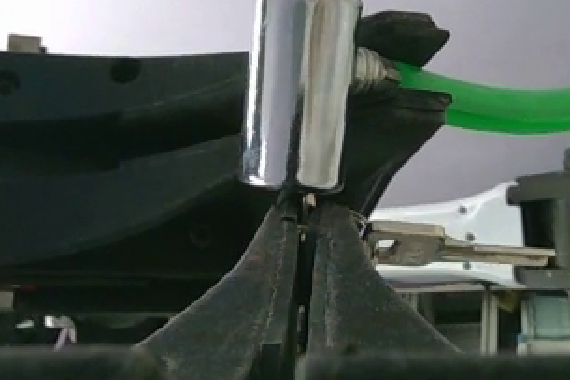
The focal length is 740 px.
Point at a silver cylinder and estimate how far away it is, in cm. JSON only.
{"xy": [301, 36], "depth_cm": 14.0}
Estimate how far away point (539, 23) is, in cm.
67.9
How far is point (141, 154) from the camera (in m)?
0.194
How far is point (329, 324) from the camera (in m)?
0.083
